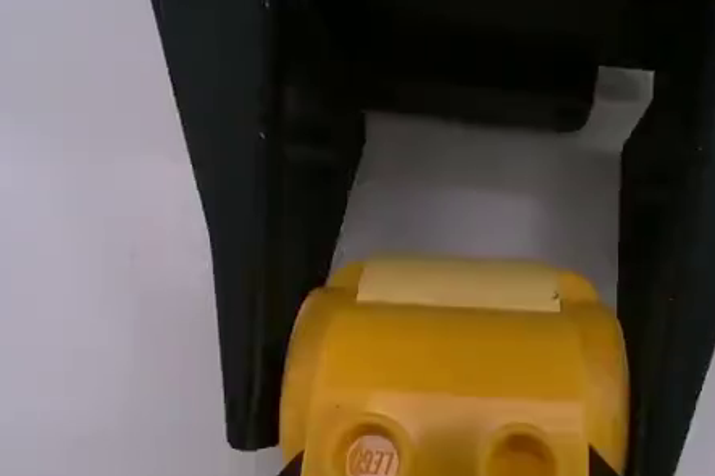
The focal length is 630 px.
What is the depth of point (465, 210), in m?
0.15
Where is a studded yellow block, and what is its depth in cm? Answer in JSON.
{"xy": [454, 386], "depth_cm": 7.5}
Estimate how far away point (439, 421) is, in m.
0.07
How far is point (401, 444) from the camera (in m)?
0.07
